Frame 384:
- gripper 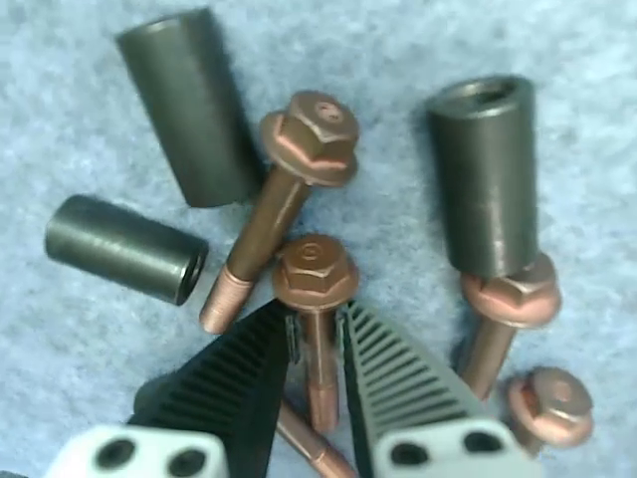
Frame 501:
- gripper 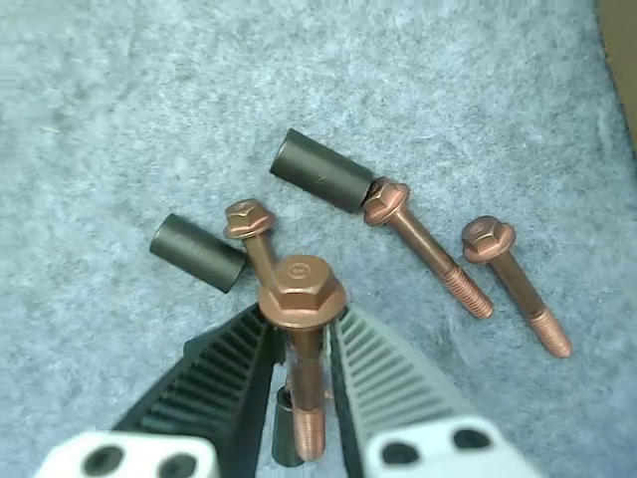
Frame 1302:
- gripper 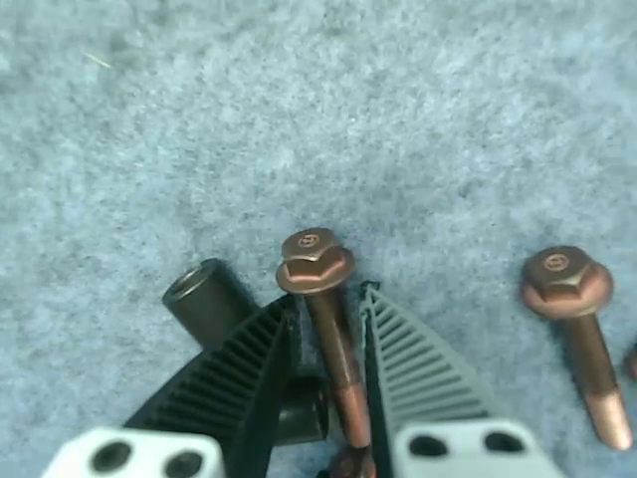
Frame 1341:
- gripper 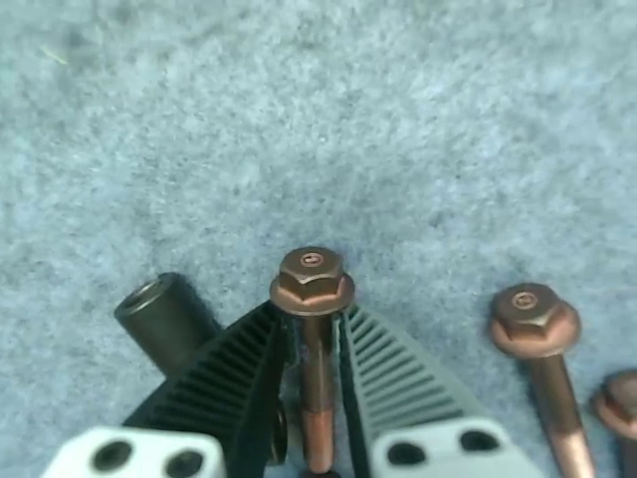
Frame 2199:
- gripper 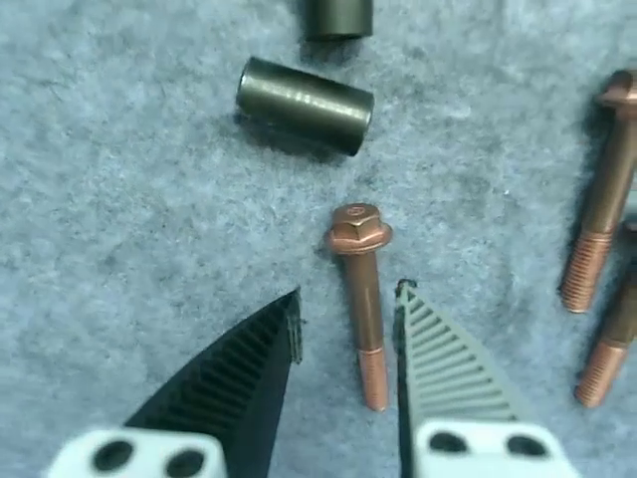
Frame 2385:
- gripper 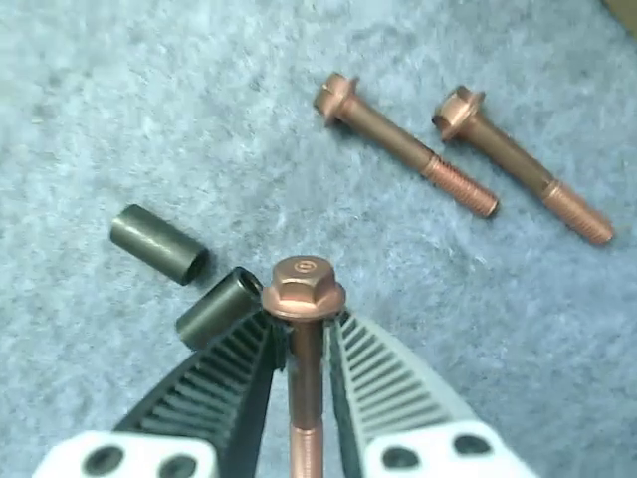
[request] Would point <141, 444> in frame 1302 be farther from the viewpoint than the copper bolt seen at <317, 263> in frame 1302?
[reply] No
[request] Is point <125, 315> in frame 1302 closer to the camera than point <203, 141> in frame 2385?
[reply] Yes
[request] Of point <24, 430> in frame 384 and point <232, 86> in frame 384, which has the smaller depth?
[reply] Point <232, 86> in frame 384
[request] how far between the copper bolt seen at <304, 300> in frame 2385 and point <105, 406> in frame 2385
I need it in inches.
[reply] 5.8 in
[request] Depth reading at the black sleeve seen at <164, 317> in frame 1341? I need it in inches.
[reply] 4.3 in
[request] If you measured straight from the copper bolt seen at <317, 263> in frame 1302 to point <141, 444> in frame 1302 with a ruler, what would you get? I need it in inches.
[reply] 2.0 in
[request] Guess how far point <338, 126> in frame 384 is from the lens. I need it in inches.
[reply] 3.3 in
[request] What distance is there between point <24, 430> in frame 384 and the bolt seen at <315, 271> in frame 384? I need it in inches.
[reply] 7.2 in
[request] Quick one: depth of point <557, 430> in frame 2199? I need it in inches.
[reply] 6.6 in
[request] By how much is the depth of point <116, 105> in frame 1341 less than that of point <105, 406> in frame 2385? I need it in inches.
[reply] 3.8 in
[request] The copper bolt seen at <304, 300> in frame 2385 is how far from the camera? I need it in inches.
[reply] 4.1 in
